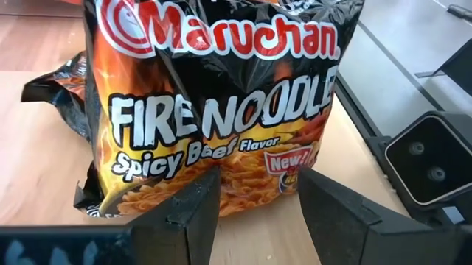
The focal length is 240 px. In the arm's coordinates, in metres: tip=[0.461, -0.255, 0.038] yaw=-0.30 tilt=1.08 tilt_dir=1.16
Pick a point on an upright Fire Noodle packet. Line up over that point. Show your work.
Upright Fire Noodle packet: at (221, 110)
Spot straight below the gripper: (260, 176)
Offset right in the picture ≈ -0.022 m
Offset up in the picture ≈ 0.008 m
Picture right, in the arm's axes = (cos(yaw), sin(yaw)) = (cos(-0.30), sin(-0.30)) = (0.955, -0.296)
Picture up, in the arm's axes = (-sin(yaw), cos(yaw)) = (0.296, 0.955)
Move = offset right · picture right + offset up · picture up = -0.022 · (0.955, -0.296) + 0.008 · (0.296, 0.955) = (-0.019, 0.014) m
Goal = tip + move = (0.461, -0.255) + (-0.019, 0.014) = (0.442, -0.241) m
Length of the move = √((-0.019)² + 0.014²) = 0.024 m
Lined up before the move (within 0.02 m)? 0.024 ≥ 0.02, so no
